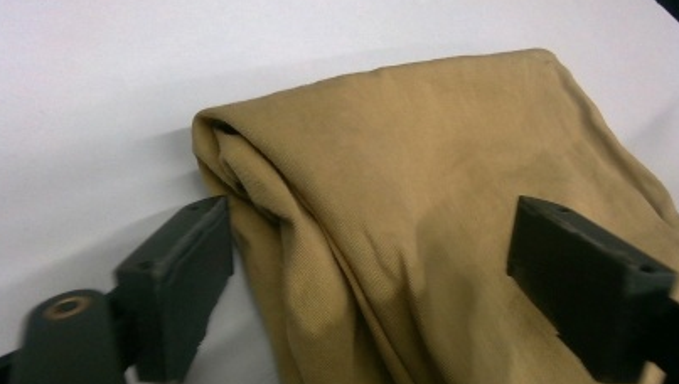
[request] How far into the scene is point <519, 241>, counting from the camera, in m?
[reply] 0.090 m or so.
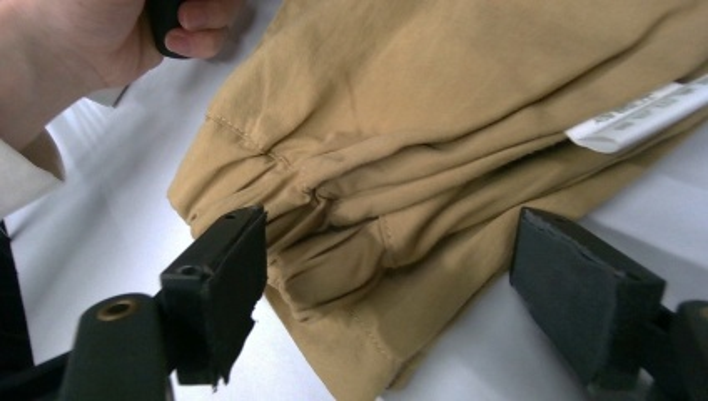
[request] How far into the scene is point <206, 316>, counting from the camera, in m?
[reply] 0.064 m or so.
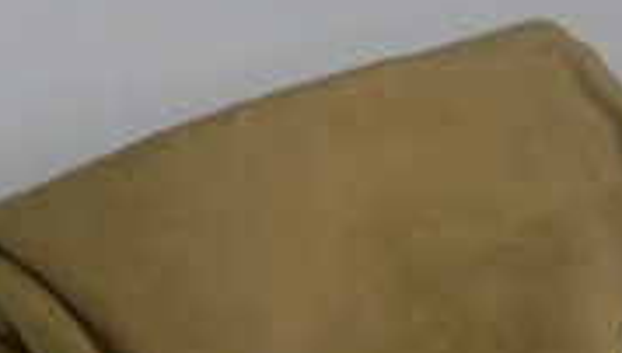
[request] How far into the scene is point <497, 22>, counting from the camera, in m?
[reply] 0.265 m or so.
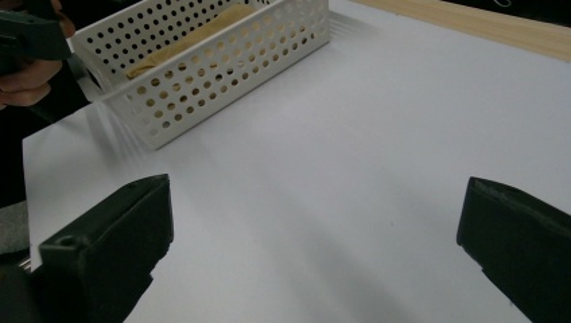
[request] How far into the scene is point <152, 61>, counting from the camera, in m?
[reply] 0.388 m or so.
